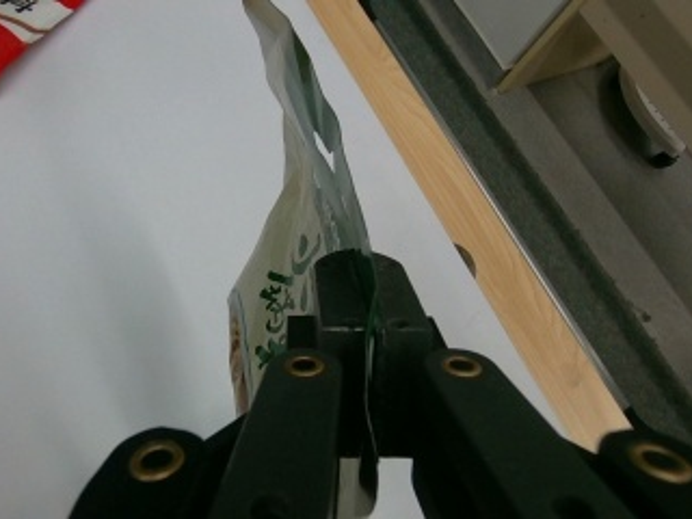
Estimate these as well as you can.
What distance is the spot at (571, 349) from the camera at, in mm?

481 millimeters

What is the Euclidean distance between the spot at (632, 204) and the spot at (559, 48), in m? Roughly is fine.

0.53 meters

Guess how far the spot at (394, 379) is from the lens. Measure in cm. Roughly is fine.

8 centimeters

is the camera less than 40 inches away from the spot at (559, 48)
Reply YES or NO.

NO

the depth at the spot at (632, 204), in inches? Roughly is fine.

60 inches

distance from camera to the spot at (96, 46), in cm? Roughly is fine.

40 centimeters

